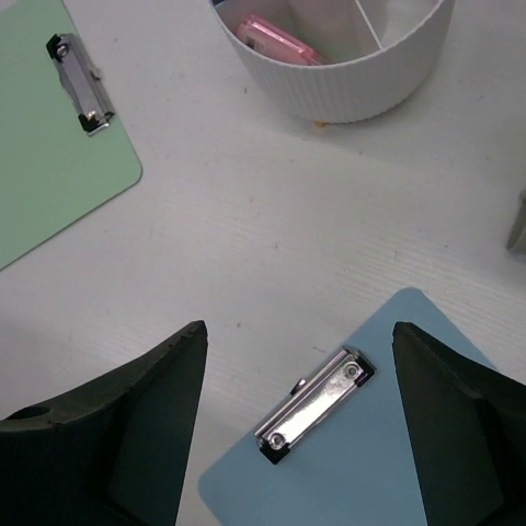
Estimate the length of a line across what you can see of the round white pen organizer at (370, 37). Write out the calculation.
Actual size ≈ 11.7 cm
Edges: (243, 61), (434, 61)
Apparent size = 434 − 243 = 191 px
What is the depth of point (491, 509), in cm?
7.3
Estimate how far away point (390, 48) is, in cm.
22.4
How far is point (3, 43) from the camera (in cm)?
39.2
